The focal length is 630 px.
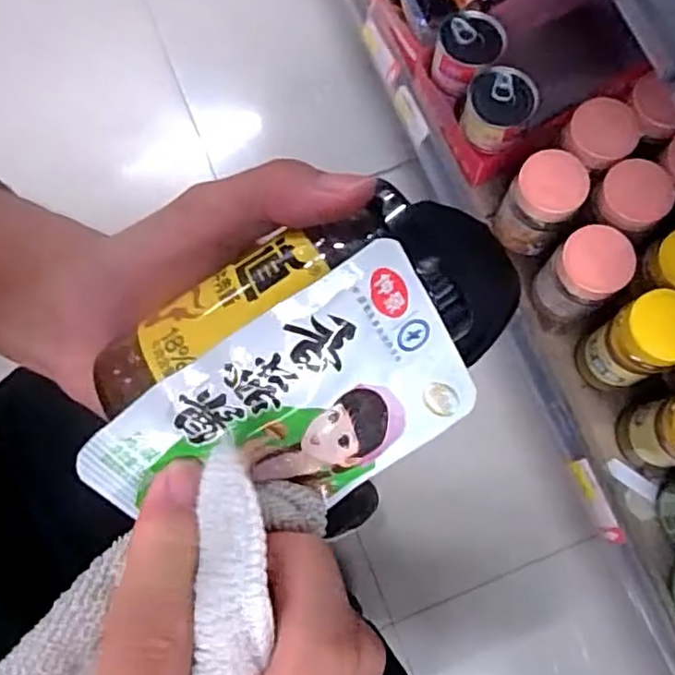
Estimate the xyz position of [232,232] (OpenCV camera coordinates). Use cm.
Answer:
(-3.1, -3.1, 18.7)

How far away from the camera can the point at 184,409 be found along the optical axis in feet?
0.530

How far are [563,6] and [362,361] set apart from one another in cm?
82.5

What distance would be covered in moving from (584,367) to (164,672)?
2.076 ft

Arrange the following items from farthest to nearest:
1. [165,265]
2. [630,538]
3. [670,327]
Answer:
1. [630,538]
2. [670,327]
3. [165,265]

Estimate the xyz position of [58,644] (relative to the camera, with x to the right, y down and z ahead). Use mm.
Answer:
(-65, 72, 145)

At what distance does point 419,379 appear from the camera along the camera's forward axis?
179 millimetres

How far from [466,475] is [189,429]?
2.571 feet

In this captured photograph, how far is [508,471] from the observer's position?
0.883m

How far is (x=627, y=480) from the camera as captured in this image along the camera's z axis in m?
0.669

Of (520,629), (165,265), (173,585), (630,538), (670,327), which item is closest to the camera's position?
(173,585)

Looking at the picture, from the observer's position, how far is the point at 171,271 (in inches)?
7.59

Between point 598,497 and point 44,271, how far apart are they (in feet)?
2.097

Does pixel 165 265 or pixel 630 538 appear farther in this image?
pixel 630 538

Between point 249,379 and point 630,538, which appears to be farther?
point 630,538

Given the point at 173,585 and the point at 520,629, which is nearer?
the point at 173,585

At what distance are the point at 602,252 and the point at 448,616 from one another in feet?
1.664

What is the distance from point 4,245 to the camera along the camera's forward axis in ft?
0.750

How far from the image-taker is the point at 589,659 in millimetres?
808

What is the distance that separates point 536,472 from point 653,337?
36.5cm

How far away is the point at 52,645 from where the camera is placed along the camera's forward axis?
144mm

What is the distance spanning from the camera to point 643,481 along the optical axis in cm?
66.6

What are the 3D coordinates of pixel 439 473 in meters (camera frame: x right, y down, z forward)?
(0.149, 0.198, 0.901)
